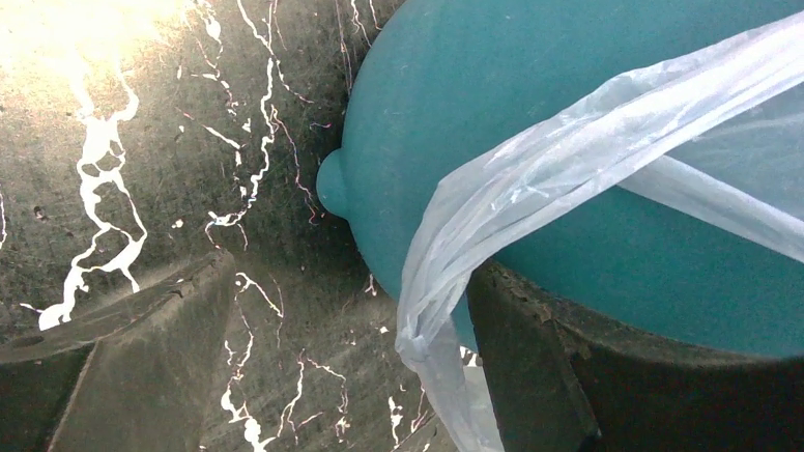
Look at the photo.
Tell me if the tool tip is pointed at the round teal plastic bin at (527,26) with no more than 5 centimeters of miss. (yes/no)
No
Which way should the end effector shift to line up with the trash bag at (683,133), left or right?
Right.
